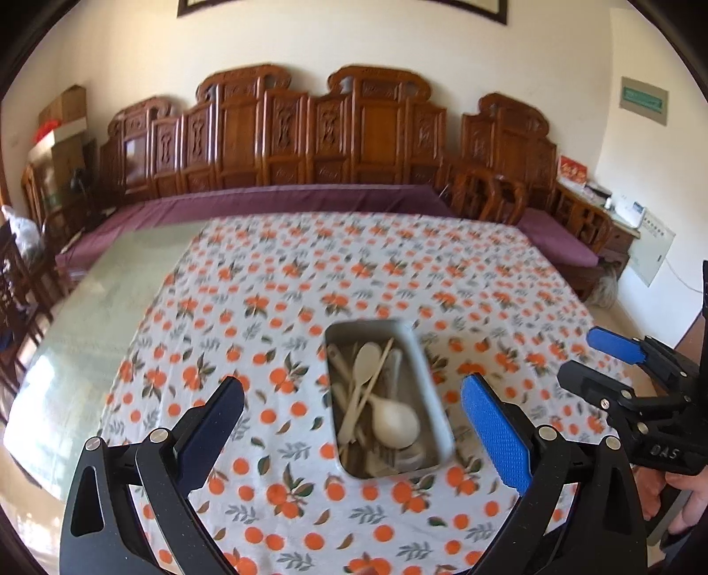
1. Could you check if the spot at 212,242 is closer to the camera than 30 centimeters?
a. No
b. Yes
a.
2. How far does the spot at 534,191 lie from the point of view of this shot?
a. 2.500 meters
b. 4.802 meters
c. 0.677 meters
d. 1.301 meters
d.
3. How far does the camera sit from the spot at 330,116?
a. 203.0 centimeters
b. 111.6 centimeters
b.
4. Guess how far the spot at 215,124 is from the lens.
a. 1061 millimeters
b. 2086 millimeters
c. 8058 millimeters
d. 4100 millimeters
a.
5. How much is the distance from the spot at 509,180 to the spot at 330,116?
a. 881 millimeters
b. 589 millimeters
a.
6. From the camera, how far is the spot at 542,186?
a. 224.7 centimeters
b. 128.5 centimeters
b.
